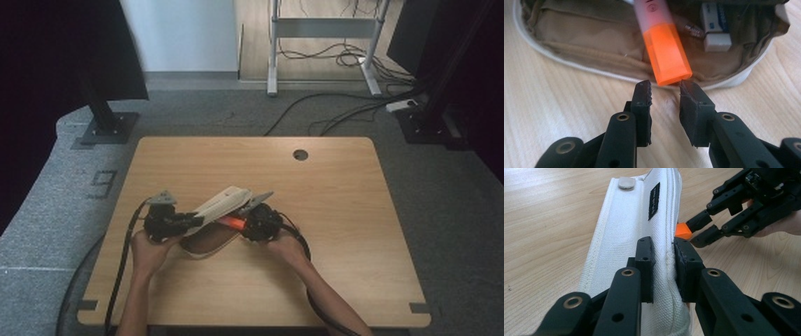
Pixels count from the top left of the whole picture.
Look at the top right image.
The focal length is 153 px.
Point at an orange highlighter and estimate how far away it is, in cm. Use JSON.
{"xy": [663, 47], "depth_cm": 11.3}
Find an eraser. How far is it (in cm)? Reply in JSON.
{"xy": [715, 26], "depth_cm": 12.2}
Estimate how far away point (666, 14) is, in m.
0.12
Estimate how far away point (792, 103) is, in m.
0.12
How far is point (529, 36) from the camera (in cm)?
14.3
